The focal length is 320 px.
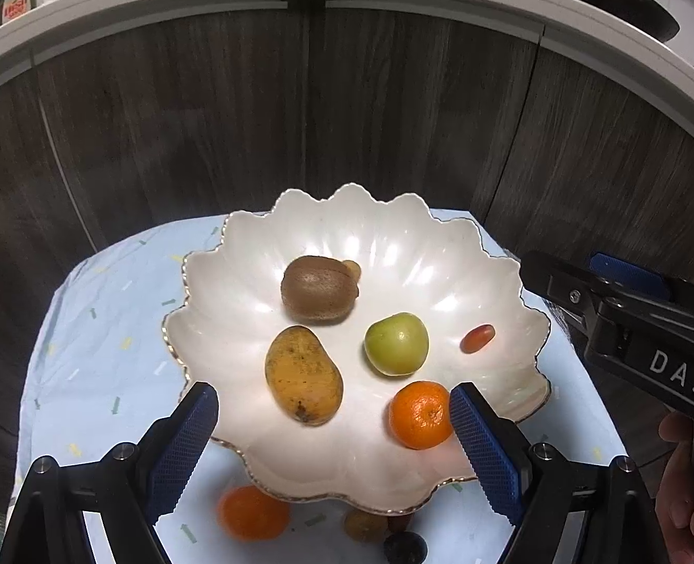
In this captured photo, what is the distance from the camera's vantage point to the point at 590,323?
79mm

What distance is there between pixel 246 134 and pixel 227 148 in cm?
4.2

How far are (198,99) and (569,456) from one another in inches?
24.18

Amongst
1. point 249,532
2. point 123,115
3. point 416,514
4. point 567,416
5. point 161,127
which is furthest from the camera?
point 161,127

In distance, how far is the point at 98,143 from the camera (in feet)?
0.978

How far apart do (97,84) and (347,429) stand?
0.471m

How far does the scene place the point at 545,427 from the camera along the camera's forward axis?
217 mm

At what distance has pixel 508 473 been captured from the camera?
0.063 metres

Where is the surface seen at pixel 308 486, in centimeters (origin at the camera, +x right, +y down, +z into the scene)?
(-1.9, 10.6, 14.3)

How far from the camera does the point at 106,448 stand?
172 mm

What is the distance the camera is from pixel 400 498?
137 millimetres

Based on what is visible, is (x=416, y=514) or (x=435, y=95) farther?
(x=435, y=95)

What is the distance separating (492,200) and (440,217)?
0.307 feet

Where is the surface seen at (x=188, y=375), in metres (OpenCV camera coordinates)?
(-0.097, 0.056, 0.173)

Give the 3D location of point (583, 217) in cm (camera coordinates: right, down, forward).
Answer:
(30.7, -8.8, 32.8)

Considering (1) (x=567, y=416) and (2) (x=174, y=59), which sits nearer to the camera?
(1) (x=567, y=416)

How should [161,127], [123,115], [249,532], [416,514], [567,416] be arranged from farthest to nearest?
[161,127] > [123,115] > [567,416] > [416,514] > [249,532]

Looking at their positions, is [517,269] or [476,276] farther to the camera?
[476,276]

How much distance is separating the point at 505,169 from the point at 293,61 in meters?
0.395

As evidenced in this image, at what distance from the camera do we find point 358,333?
0.270 m

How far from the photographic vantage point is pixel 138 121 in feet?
1.079

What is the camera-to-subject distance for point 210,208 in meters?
0.519

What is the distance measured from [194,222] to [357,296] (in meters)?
0.236
